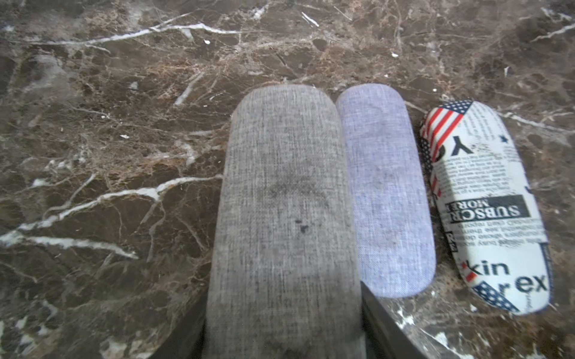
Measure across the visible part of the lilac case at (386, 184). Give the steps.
Actual size ≈ 15.6 cm
Edge pixels: (372, 83), (403, 297)
Apparent size = √((403 - 372)² + (297 - 83)²) = 216 px
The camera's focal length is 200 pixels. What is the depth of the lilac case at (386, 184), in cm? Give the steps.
Distance = focal length × actual size / apparent size = 200 × 15.6 / 216 = 14.4 cm
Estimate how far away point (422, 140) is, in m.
0.192
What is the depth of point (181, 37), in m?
0.211
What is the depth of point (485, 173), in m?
0.156
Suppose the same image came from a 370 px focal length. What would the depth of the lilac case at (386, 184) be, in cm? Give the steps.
Distance = focal length × actual size / apparent size = 370 × 15.6 / 216 = 26.7 cm
